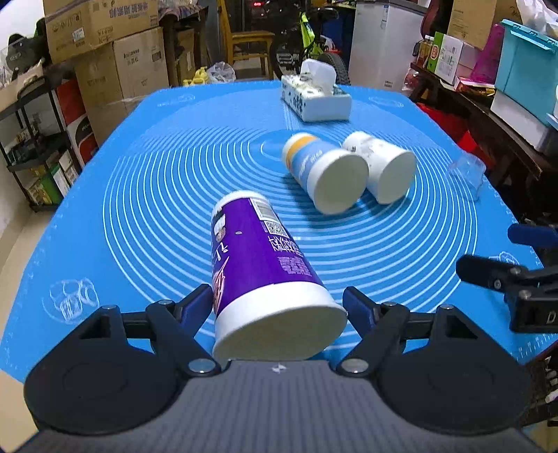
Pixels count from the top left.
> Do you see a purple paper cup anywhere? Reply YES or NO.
YES
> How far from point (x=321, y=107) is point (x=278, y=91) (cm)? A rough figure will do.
~17 cm
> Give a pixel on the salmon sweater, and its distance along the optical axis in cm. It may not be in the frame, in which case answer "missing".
missing
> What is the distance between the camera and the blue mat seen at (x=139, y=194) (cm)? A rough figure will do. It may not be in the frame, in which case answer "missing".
~28 cm
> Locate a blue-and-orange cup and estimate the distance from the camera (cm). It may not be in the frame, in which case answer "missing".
(x=320, y=171), 23 cm
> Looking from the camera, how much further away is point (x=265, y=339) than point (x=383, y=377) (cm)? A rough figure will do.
~6 cm
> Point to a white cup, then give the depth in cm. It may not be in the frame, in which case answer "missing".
(x=384, y=167), 24 cm
